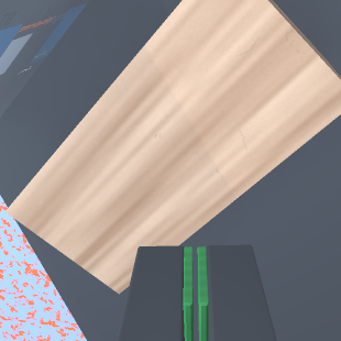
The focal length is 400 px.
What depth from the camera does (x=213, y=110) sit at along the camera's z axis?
0.115m

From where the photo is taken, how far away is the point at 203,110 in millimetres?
115

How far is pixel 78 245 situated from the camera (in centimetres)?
14.7

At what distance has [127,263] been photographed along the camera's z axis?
0.482 ft

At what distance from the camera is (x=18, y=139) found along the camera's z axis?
0.186 metres

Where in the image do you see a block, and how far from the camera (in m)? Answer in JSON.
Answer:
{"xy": [184, 128], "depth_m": 0.119}

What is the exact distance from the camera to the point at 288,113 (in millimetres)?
112
